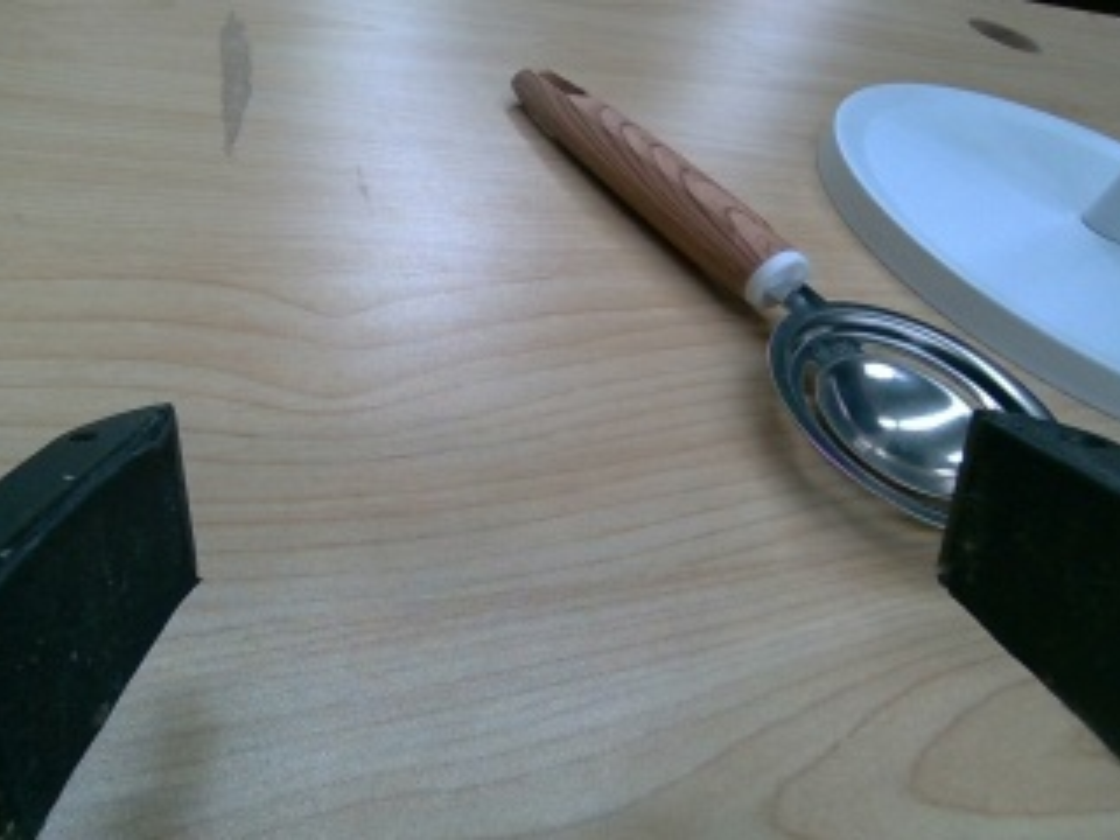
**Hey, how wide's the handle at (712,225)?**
20 mm

